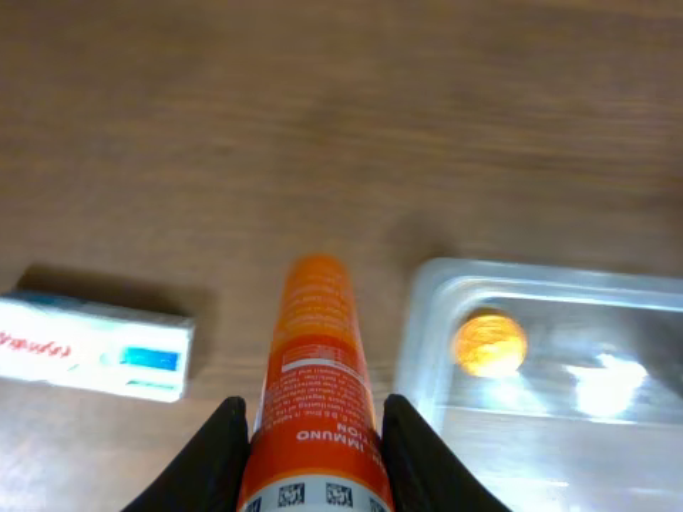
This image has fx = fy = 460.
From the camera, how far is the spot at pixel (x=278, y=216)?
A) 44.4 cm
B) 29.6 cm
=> B
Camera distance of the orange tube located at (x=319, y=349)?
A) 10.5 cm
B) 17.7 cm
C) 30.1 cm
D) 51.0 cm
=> A
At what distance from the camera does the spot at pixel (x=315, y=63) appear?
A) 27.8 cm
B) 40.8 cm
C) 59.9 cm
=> A
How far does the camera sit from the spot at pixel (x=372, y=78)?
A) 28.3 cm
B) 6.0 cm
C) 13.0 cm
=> A
